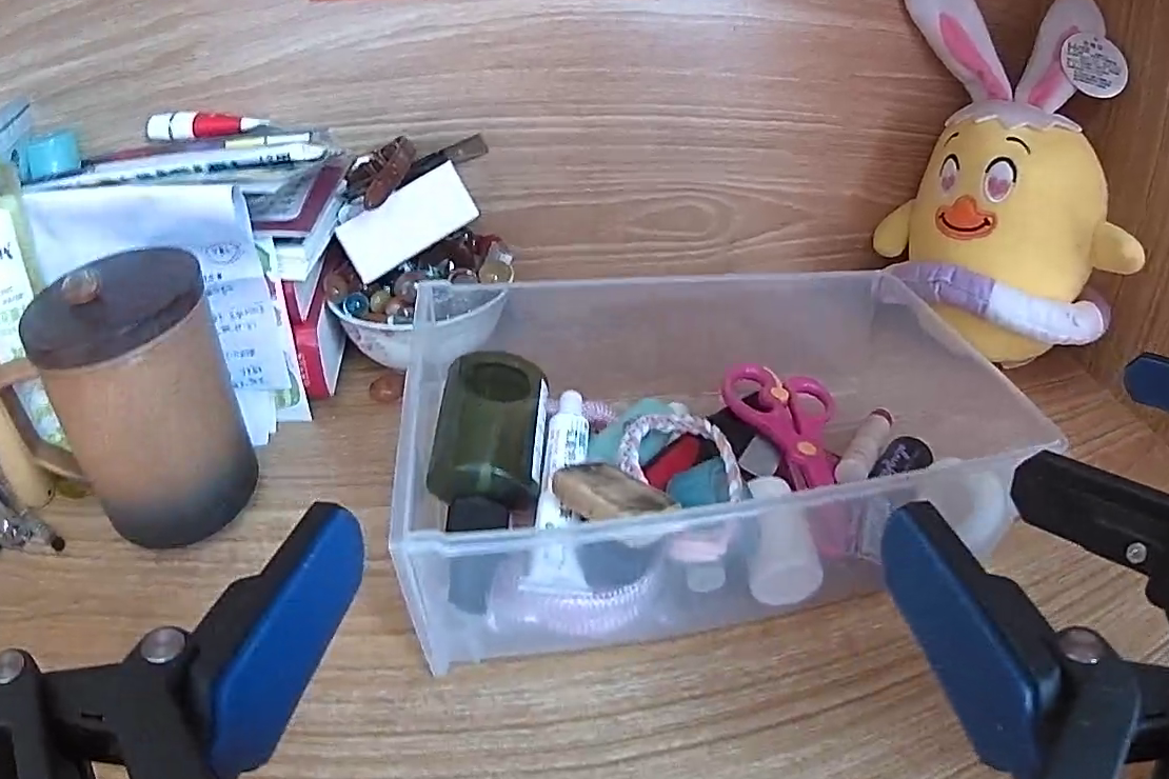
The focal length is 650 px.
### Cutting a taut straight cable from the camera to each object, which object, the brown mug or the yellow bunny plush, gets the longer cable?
the yellow bunny plush

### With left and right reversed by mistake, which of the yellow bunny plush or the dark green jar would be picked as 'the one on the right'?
the dark green jar

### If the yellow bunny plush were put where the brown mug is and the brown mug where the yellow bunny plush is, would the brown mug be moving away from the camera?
yes

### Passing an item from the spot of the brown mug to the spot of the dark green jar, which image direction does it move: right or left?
right

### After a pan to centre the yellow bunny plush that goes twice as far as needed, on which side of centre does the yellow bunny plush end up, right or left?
left

